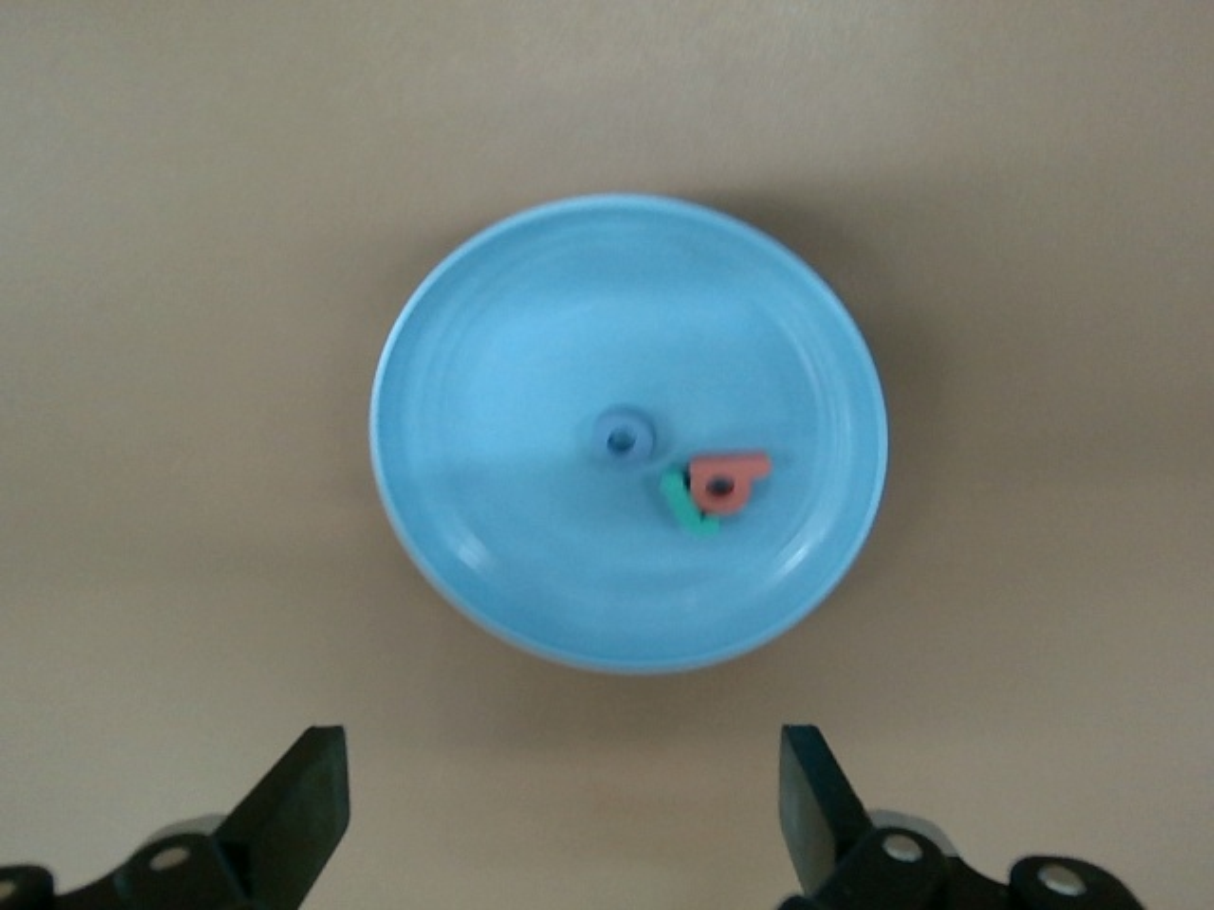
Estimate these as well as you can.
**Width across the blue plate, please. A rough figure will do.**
192 mm

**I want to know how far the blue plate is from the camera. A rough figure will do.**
273 mm

